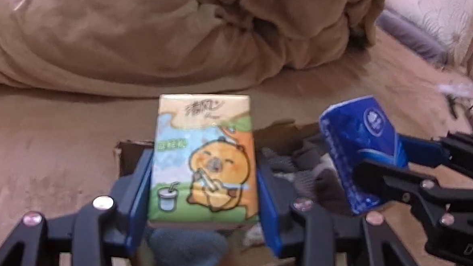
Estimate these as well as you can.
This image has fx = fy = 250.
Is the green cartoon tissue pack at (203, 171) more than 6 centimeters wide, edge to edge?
No

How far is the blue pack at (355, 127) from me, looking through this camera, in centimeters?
Looks like 13 centimeters.

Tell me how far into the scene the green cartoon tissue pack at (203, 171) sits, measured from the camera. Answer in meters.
It's about 0.10 meters away.

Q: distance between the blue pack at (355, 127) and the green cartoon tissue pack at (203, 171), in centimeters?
Approximately 10 centimeters.

